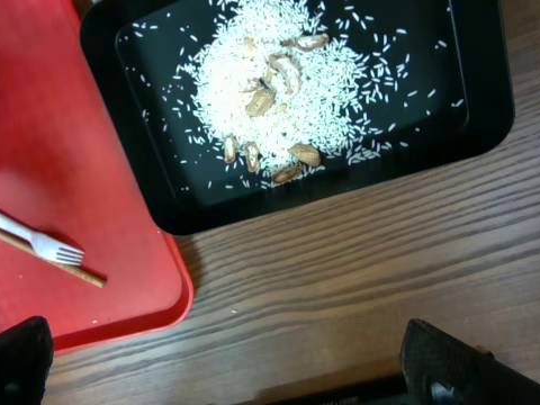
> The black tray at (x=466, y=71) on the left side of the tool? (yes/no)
no
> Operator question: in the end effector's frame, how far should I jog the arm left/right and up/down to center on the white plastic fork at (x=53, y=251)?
17.6cm to the left and 12.7cm down
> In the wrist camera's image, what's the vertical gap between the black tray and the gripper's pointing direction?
4.8cm up
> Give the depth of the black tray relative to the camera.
around 26.5cm
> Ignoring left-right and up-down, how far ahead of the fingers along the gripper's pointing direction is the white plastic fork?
around 23.9cm
